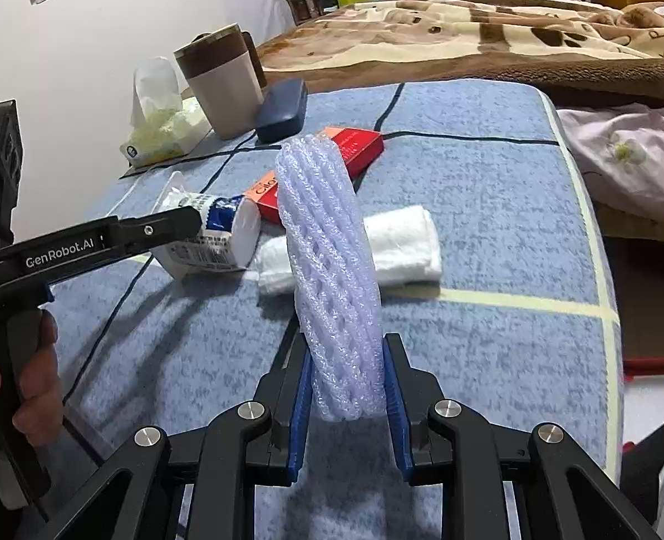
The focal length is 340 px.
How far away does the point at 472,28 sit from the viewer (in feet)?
2.100

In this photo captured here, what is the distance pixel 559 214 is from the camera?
0.173 metres

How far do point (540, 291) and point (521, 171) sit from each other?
104 mm

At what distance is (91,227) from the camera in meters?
0.120

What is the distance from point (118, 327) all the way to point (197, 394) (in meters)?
0.109

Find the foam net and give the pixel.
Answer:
[332, 270]

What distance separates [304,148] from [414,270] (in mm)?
78

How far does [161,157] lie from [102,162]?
1066mm

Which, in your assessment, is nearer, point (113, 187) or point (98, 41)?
point (113, 187)

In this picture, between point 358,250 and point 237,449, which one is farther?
point 358,250

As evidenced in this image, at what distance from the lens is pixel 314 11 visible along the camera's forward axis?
193.5cm

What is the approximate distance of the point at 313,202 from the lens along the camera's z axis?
12.8 cm

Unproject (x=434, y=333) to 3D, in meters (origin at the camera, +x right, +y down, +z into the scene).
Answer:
(0.048, 0.030, 0.154)

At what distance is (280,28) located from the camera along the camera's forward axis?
1910mm

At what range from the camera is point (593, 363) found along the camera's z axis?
116 mm

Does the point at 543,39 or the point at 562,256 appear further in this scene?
the point at 543,39

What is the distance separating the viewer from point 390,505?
0.110 metres

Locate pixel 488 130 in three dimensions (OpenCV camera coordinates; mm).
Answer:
(131, -116, 249)
